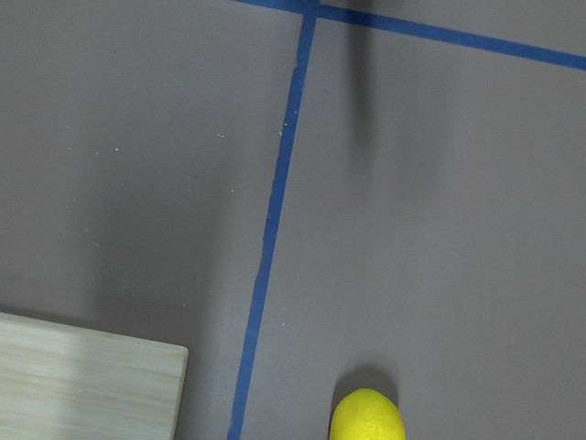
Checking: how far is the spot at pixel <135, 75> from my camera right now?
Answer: 315 mm.
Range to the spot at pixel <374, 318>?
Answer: 325 mm.
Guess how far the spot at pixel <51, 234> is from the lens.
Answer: 319 mm.
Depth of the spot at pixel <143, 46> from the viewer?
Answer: 315 mm.
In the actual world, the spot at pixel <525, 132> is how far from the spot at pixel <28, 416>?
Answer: 428 mm.
